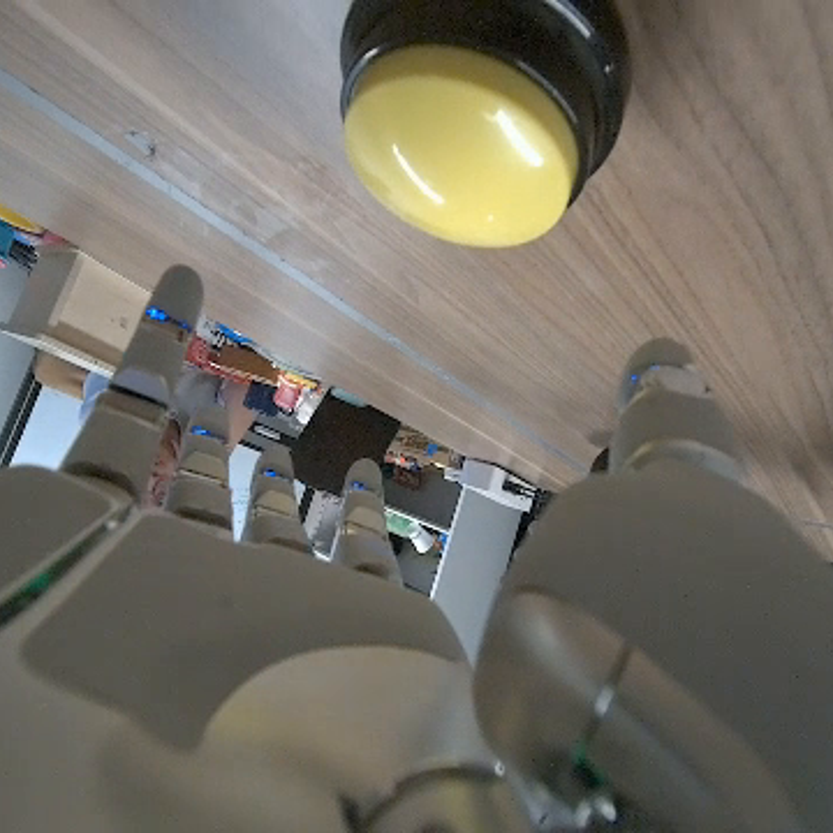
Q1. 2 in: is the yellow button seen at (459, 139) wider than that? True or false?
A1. true

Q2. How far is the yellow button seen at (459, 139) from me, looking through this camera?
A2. 0.139 m

